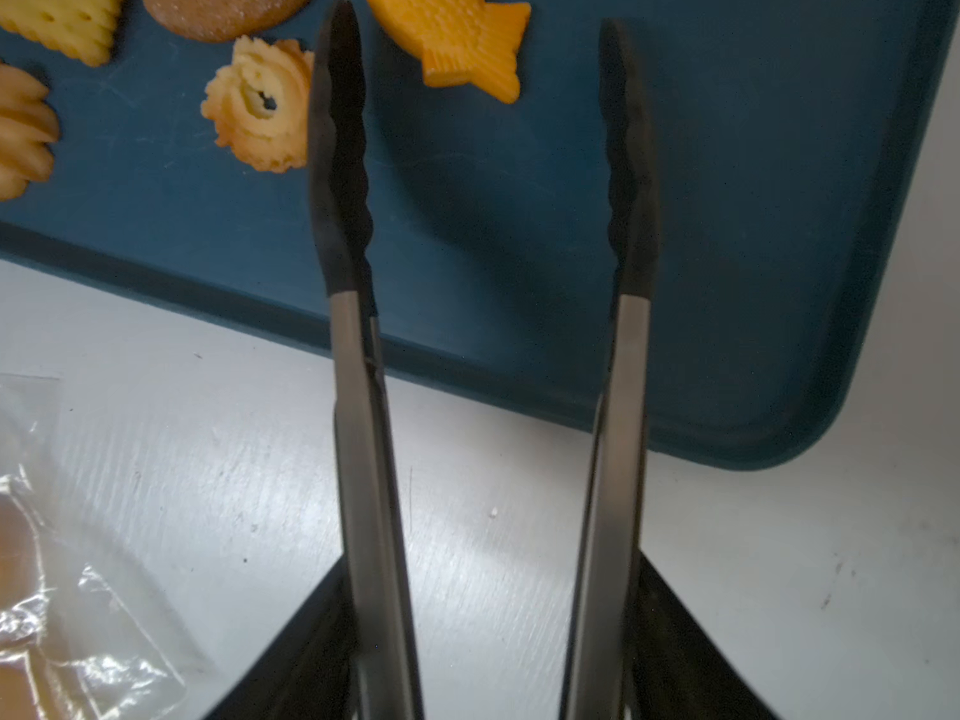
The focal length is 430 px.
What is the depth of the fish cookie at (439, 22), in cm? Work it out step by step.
Real size ~ 4.9 cm
Endpoints: (374, 14), (523, 34)
Size in pixels = sqrt((523 - 374)**2 + (34 - 14)**2) = 150 px
Depth = focal length * real size / size in pixels = 430 * 4.9 / 150 = 14.0 cm
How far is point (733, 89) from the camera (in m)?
0.152
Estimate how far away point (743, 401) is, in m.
0.157
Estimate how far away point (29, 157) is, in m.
0.146
